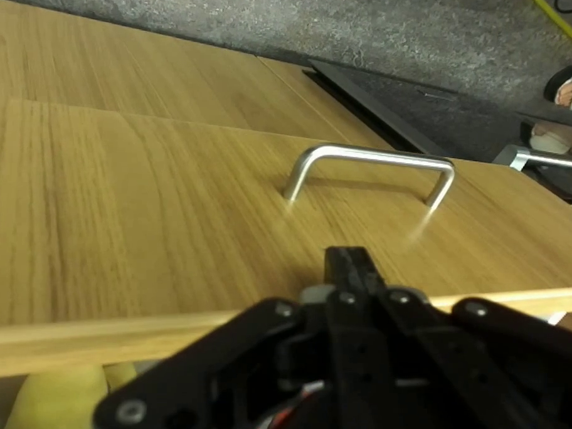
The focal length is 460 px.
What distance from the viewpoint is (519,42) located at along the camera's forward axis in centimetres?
130.2

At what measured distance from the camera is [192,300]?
146 mm

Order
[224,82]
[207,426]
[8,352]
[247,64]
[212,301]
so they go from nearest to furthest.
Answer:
[207,426], [8,352], [212,301], [224,82], [247,64]

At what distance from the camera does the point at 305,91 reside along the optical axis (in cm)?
78.4

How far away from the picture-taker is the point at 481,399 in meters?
0.08

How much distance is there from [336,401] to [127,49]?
2.226 ft

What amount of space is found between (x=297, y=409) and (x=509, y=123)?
1.24 meters

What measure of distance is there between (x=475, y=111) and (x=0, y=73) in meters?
1.02

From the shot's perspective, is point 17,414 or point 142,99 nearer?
point 17,414

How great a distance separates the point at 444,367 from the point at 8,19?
2.322 feet

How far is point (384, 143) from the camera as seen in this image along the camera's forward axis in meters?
0.68

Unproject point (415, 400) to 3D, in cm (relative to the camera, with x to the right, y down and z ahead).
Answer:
(2.5, 3.7, 9.2)

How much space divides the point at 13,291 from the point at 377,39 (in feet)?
3.65

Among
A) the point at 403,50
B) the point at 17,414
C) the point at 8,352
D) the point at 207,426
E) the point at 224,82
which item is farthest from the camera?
the point at 403,50

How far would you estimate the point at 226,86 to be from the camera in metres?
0.67

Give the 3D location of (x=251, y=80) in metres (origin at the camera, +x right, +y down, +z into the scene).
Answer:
(-0.056, -0.214, 0.736)

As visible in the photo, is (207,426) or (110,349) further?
(110,349)

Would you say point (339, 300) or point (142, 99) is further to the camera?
point (142, 99)

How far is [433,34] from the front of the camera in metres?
1.17

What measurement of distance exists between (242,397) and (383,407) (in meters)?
0.04

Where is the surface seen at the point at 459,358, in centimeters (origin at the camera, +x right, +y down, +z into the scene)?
(3.6, 3.0, 9.7)

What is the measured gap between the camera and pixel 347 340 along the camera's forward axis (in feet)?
0.33

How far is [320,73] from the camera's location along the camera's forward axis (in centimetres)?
84.7
